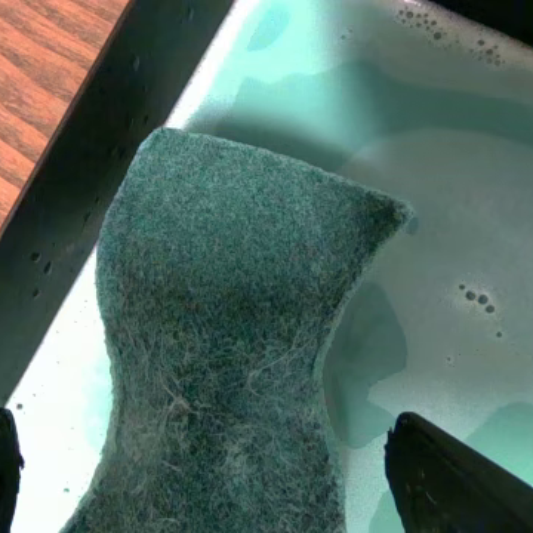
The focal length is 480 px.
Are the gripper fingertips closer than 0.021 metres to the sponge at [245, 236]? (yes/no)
no
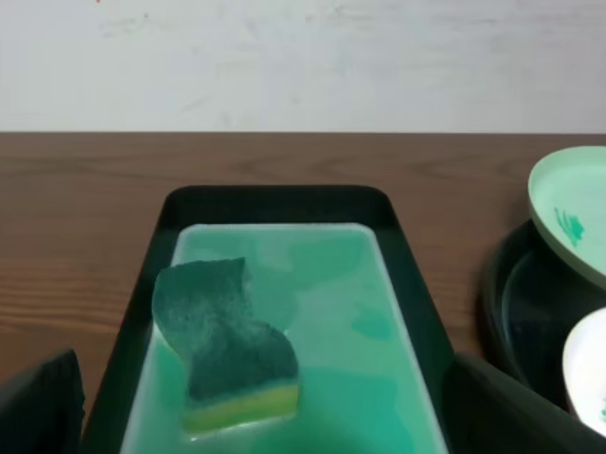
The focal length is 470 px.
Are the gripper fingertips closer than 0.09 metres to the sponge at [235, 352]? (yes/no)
no
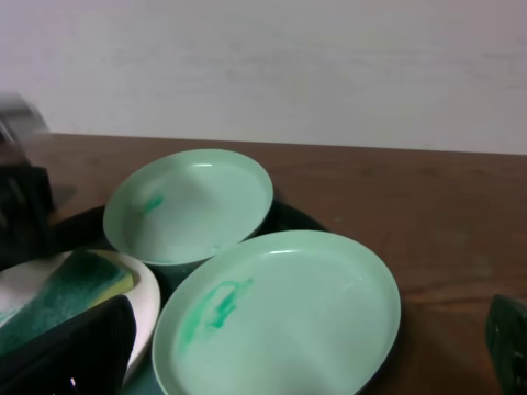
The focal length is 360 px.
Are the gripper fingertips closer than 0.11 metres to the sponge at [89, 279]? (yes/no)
no
